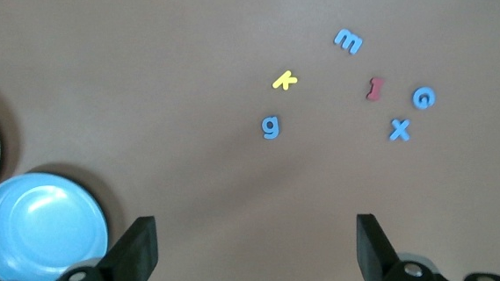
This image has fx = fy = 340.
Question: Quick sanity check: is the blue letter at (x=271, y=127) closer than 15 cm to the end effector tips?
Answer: no

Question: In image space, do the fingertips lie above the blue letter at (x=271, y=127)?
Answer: no

